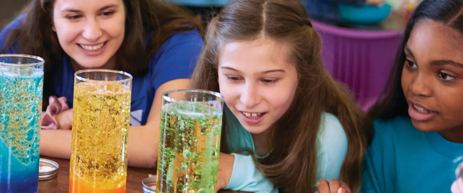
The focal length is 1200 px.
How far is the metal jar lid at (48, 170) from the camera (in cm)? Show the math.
Edges: (45, 158), (45, 180)
Physical size ≈ 3.1 cm
Size in pixels = 180 - 158 = 22 px
Distance = focal length · physical size / size in pixels = 1200 · 3.1 / 22 = 169.1 cm
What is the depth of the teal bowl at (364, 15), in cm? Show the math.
Edges: (339, 14), (389, 13)
Physical size ≈ 12.8 cm
Size in pixels = √((389 - 339)² + (14 - 13)²) = 50 px
Distance = focal length · physical size / size in pixels = 1200 · 12.8 / 50 = 307.2 cm
